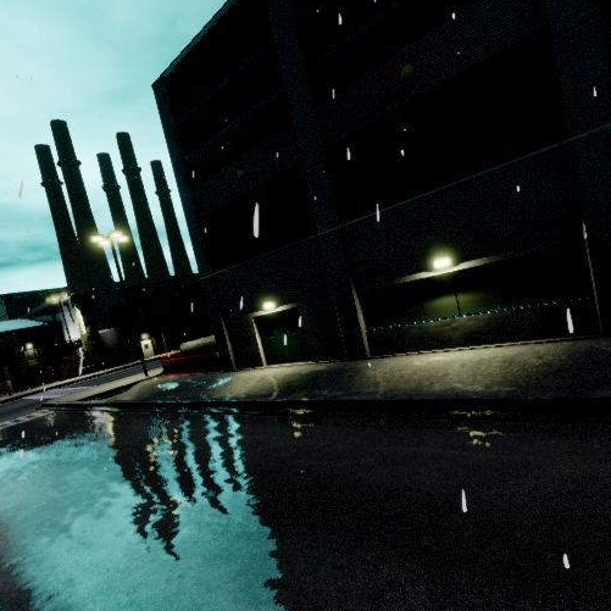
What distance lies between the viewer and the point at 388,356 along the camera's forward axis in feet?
47.2

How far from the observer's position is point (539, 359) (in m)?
9.90

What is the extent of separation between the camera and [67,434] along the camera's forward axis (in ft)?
45.4

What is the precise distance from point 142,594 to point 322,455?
11.9ft

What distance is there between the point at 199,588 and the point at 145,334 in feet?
174

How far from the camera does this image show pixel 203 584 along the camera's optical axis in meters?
4.04

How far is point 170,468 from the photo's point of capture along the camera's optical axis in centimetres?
791

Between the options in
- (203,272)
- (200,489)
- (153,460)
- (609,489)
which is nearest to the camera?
(609,489)

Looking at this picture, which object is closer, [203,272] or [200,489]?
[200,489]

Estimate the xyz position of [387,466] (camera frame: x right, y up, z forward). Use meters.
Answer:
(1.28, -2.55, 5.98)

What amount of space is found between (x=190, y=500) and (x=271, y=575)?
2.73 metres

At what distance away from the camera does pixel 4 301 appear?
65.2 m

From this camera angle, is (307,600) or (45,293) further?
(45,293)

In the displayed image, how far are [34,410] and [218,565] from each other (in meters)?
25.8

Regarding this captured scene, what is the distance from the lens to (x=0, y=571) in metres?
5.16

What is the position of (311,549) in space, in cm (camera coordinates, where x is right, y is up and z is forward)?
(7, -283, 429)

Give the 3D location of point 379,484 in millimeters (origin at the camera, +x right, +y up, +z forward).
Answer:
(1067, -2597, 5461)

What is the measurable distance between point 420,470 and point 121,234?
25.6 meters

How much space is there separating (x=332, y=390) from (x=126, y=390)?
17.7m

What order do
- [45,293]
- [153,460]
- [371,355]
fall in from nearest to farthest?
1. [153,460]
2. [371,355]
3. [45,293]

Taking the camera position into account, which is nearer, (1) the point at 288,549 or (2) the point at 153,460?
(1) the point at 288,549

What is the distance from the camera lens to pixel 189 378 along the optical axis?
21336mm

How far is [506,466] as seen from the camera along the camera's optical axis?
5.27 metres
